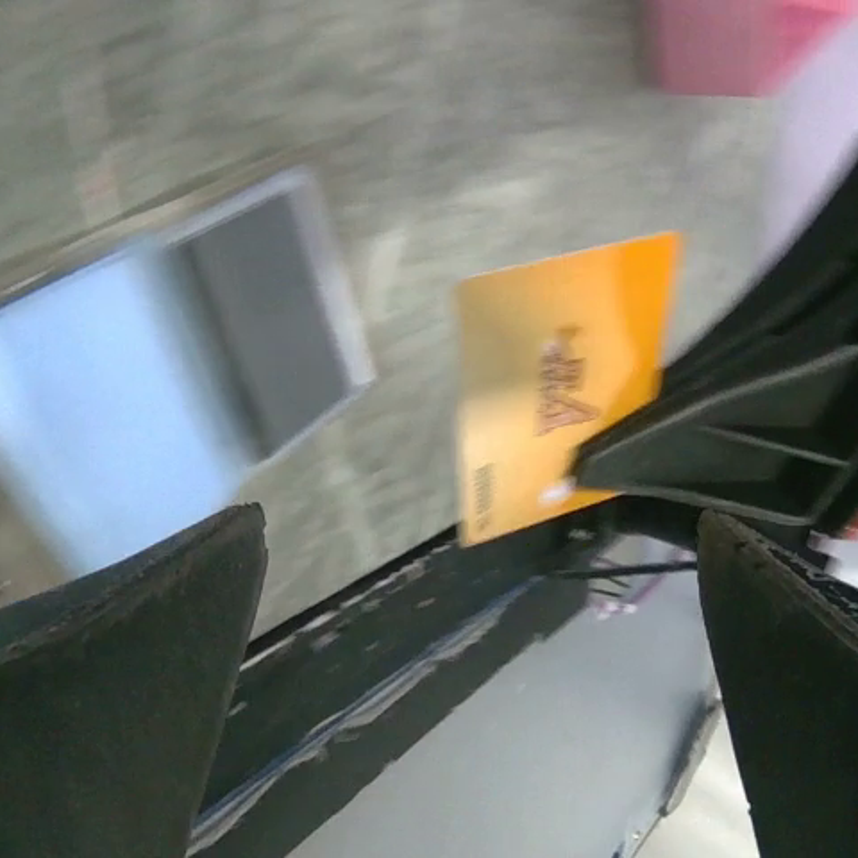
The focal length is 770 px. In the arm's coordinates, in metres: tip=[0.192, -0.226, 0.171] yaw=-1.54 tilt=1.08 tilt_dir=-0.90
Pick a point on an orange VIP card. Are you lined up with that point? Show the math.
Orange VIP card: at (560, 317)
Spot straight below the gripper: (82, 401)
Offset right in the image ~ 0.031 m
Offset up in the image ~ 0.036 m
Image right, in the arm's axes = (cos(yaw), sin(yaw)) = (cos(-1.54), sin(-1.54)) = (0.031, -1.000)
Image up, in the arm's axes = (-sin(yaw), cos(yaw)) = (1.000, 0.031)
Move = offset right * image right + offset up * image up = 0.031 * (0.031, -1.000) + 0.036 * (1.000, 0.031) = (0.037, -0.030) m
Goal = tip + move = (0.192, -0.226) + (0.037, -0.030) = (0.229, -0.256) m
Distance to move = sqrt(0.037**2 + (-0.030)**2) = 0.048 m
Lined up (within 0.02 m)? 0.048 >= 0.02, so no
